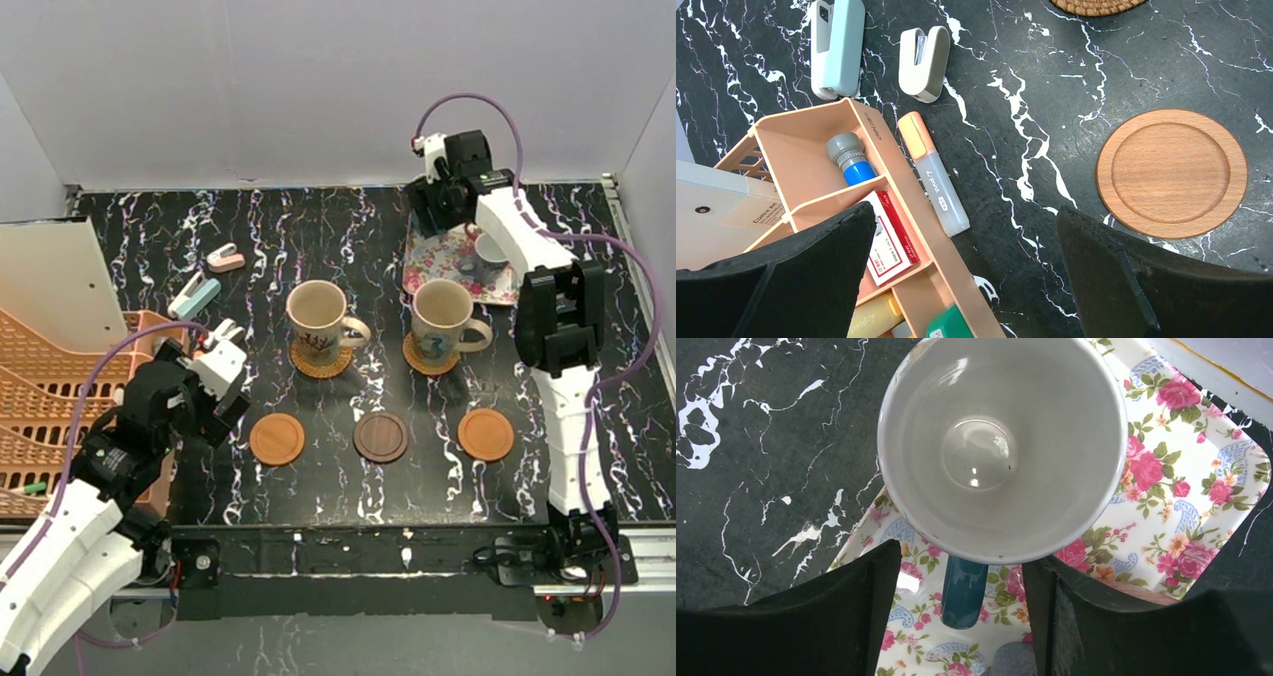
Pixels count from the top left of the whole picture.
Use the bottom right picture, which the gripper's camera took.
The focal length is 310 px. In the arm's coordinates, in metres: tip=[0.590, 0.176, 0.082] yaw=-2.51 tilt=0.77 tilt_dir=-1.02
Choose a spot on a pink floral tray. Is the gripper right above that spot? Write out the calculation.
Pink floral tray: at (1198, 500)
Where the gripper would land: (955, 526)
Gap right in the picture ≈ 0.176 m
Gap up in the picture ≈ 0.016 m
Picture right, in the arm's axes = (cos(yaw), sin(yaw)) = (cos(-2.51), sin(-2.51)) = (-0.807, -0.590)
Picture up, in the arm's axes = (-sin(yaw), cos(yaw)) = (0.590, -0.807)
Move = gap right × picture right + gap up × picture up = 0.176 × (-0.807, -0.590) + 0.016 × (0.590, -0.807) = (-0.133, -0.117) m
New position = tip + move = (0.590, 0.176) + (-0.133, -0.117) = (0.457, 0.059) m
Distance to move = √((-0.133)² + (-0.117)²) = 0.177 m
Lined up (within 0.02 m)? 0.177 ≥ 0.02, so no
